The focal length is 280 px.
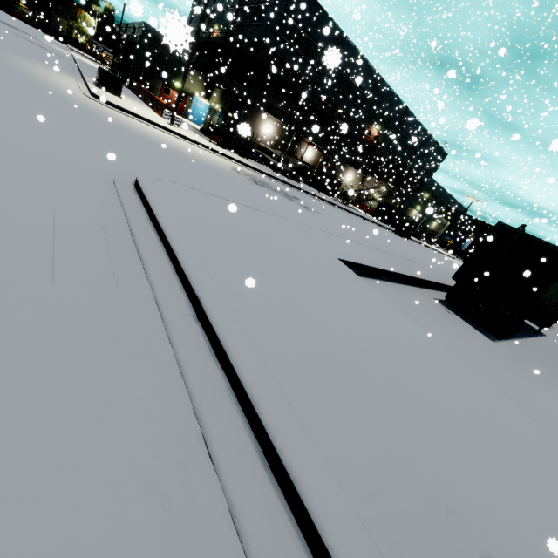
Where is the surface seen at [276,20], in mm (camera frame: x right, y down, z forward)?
(-201, -23845, 25734)

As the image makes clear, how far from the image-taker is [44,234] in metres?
3.46

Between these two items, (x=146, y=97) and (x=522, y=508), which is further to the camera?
(x=146, y=97)

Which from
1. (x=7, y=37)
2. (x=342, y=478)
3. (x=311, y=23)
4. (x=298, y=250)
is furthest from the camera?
(x=311, y=23)

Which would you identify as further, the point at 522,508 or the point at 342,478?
the point at 522,508

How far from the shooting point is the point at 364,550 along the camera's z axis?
1.82 m

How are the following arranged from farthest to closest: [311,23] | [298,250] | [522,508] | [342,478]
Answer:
[311,23]
[298,250]
[522,508]
[342,478]

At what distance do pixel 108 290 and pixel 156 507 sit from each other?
2251 mm

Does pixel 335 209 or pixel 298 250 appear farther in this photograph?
pixel 335 209

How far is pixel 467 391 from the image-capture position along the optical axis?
15.4 feet

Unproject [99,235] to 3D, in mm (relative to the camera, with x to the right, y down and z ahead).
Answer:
(-2594, -625, 4039)

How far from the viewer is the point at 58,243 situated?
3453 mm

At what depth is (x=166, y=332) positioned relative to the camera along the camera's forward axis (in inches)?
118

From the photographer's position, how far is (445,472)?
111 inches

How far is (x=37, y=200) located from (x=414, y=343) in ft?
22.2

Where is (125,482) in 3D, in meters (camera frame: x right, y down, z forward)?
(-0.99, 1.31, 1.79)

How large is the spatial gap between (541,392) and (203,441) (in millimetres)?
9519

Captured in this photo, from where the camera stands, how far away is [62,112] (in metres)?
9.09

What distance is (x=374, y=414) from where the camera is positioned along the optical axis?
3061mm

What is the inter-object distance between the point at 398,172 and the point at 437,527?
5187 cm

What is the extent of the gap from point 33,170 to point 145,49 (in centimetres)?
3306

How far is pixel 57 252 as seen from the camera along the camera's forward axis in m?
3.32

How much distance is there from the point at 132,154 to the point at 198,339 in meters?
8.16
